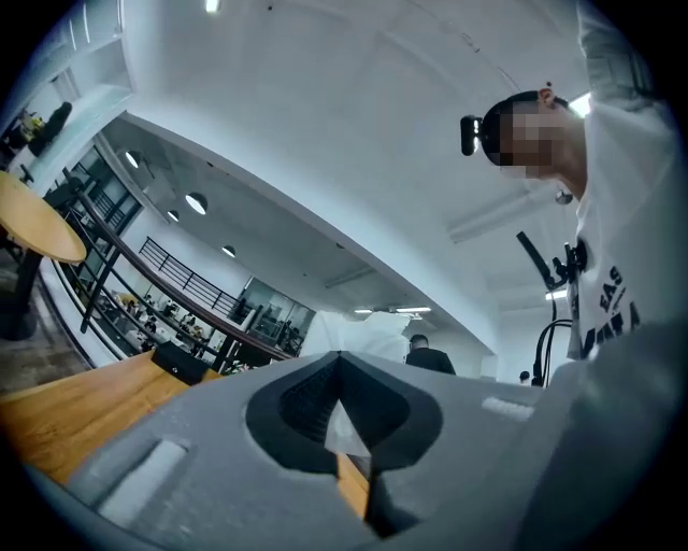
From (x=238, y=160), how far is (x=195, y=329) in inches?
301.69

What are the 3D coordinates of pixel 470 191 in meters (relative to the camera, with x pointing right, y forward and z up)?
(1.885, 1.848, 1.189)

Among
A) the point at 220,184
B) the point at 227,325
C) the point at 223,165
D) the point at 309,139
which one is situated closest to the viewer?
the point at 227,325

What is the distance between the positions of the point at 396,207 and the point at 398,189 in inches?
13.42

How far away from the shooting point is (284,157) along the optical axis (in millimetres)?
1497

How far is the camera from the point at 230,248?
5.222m

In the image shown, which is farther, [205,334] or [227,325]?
[205,334]

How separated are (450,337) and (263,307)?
6907 millimetres

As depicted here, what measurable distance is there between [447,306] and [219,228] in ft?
23.779

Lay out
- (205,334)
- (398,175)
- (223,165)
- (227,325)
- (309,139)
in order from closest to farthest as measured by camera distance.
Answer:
(227,325) → (223,165) → (309,139) → (398,175) → (205,334)

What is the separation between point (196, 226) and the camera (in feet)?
15.942

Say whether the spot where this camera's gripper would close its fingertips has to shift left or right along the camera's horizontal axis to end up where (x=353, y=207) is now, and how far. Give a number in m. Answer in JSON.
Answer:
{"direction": "right", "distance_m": 0.131}

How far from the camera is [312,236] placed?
435.6 centimetres

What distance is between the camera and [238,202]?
4193mm

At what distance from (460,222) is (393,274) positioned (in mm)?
1728

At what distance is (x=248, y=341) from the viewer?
1.051 meters

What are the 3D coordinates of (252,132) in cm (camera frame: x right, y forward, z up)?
(-102.2, 139.3, 161.8)

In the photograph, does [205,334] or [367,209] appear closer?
[367,209]

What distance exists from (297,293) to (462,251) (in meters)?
5.782

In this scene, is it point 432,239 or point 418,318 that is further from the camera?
point 418,318

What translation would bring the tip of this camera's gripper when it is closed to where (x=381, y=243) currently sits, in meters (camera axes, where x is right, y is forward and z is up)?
(0.442, 1.653, 0.376)

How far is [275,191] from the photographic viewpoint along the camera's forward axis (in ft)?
4.523

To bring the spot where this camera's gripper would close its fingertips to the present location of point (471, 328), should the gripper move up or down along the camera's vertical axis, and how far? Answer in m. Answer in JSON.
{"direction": "down", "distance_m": 0.915}

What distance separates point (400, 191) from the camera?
2.174 metres

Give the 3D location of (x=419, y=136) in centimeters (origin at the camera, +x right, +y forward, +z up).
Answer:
(102.5, 161.5, 177.1)

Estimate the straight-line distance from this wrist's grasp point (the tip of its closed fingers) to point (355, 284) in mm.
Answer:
5704

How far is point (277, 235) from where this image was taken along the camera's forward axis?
497.4 centimetres
